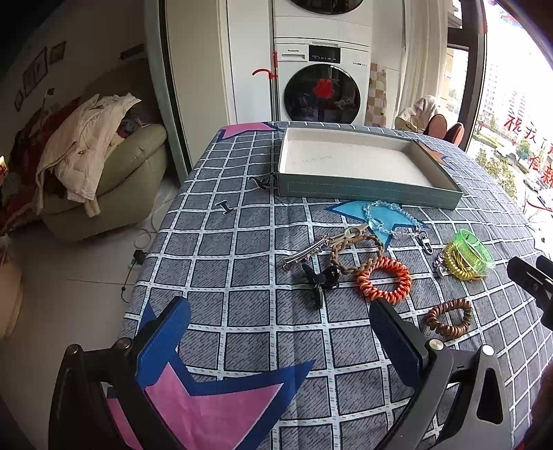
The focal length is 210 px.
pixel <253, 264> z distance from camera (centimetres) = 20.7
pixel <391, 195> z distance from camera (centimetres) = 25.8
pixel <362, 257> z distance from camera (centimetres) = 20.8
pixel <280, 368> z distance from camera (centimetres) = 13.8
